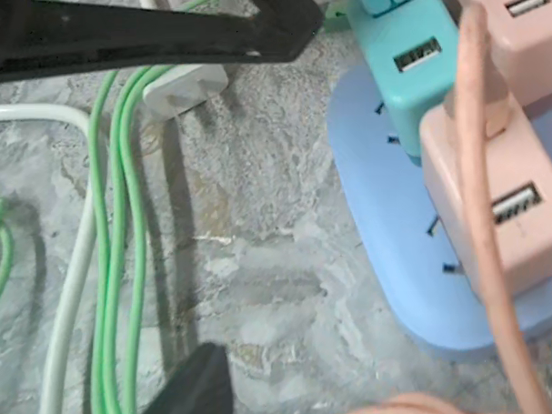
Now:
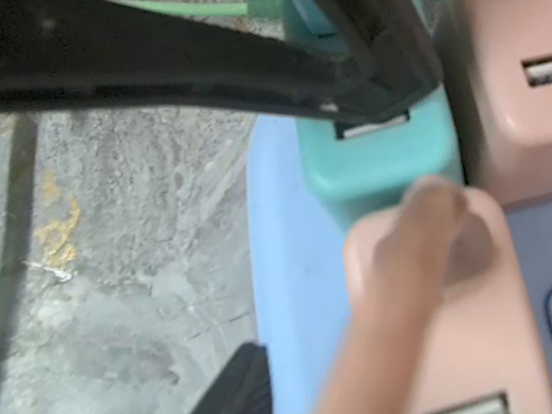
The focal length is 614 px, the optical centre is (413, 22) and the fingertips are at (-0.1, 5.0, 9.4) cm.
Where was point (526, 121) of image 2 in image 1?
[514, 38]
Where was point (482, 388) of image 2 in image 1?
[519, 182]
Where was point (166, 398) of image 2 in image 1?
[322, 307]
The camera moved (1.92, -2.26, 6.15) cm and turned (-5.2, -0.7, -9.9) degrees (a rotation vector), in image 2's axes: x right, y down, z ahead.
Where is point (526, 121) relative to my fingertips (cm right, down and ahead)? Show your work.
Match in image 1: (514, 38)
Lens distortion: small
With the camera's turn undone = (514, 38) rotated by (5.2, 0.7, 9.9) degrees = (522, 0)
Disparity in y = 0 - 121 = -121 px
Pixels from centre = 0 - 22 = -22 px
Depth = (focal length * move down - pixels from centre * move ahead) / disparity = (614 * (-2.26) - (-22) * 6.15) / (-121) = (-1387.64 - (-135.3)) / (-121) = -1252.34 / (-121) = 10.3 cm
Right of the camera = (x - centre x) * depth / focal length = (526 - 413) * 10.3 / 614 = 1.9 cm
Down from the camera = (y - centre y) * depth / focal length = (121 - 22) * 10.3 / 614 = 1.7 cm
Offset = (right, down, depth) - fingertips = (1.9, 1.7, 10.3) - (-0.1, 5.0, 9.4) = (2.0, -3.3, 0.9) cm
Between the fingers? no
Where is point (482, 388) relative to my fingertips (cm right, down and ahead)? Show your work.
Match in image 1: (519, 182)
Lens distortion: small
With the camera's turn undone = (519, 182) rotated by (5.2, 0.7, 9.9) degrees = (501, 140)
Disparity in y = 140 - 388 = -248 px
Pixels from centre = 140 - 22 = 118 px
Depth = (focal length * move down - pixels from centre * move ahead) / disparity = (614 * (-2.26) - 118 * 6.15) / (-248) = (-1387.64 - 725.7) / (-248) = -2113.34 / (-248) = 8.5 cm
Right of the camera ≈ 1.0 cm
Down from the camera ≈ 4.8 cm
Offset = (right, down, depth) - fingertips = (1.0, 4.8, 8.5) - (-0.1, 5.0, 9.4) = (1.1, -0.2, -0.9) cm
Between the fingers? yes
